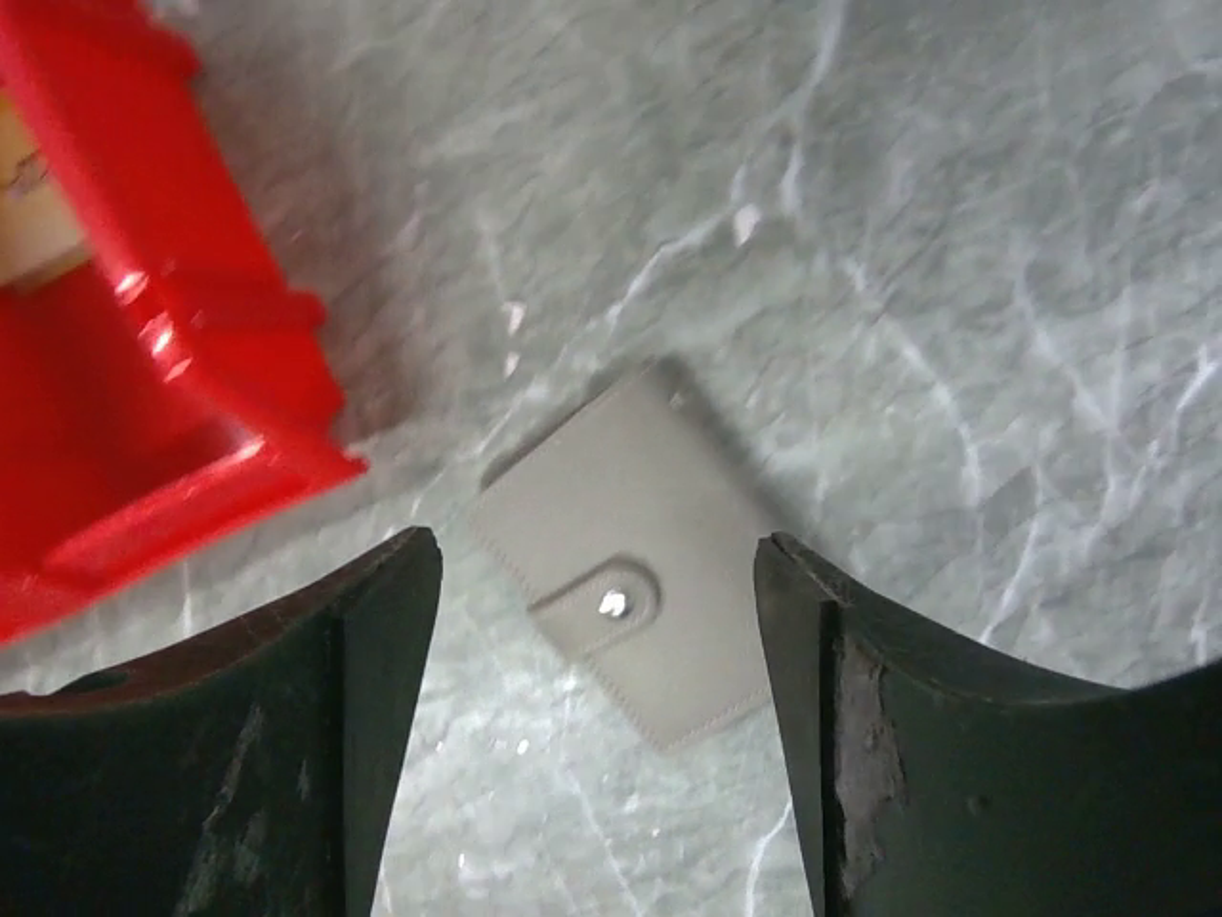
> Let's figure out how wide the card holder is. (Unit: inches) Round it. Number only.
5
